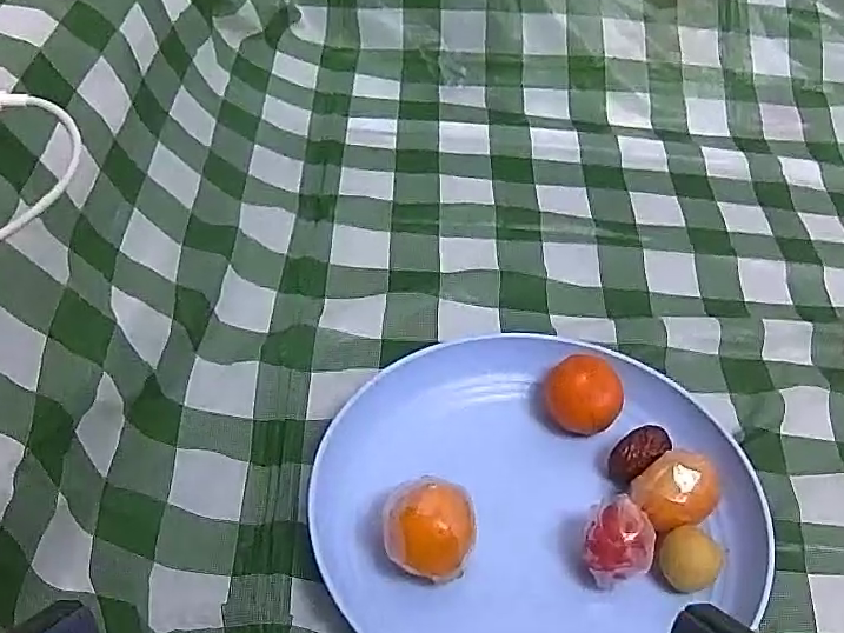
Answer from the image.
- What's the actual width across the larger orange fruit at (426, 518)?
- Approximately 37 mm
